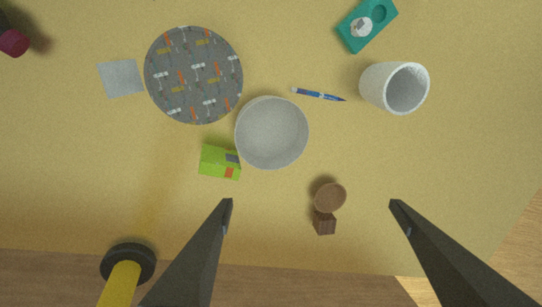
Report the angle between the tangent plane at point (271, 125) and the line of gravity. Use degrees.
90
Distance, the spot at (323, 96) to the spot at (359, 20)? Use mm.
117
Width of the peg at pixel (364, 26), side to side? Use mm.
25
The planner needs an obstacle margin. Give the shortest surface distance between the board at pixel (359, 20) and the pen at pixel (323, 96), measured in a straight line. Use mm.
68
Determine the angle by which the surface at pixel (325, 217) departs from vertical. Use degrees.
1
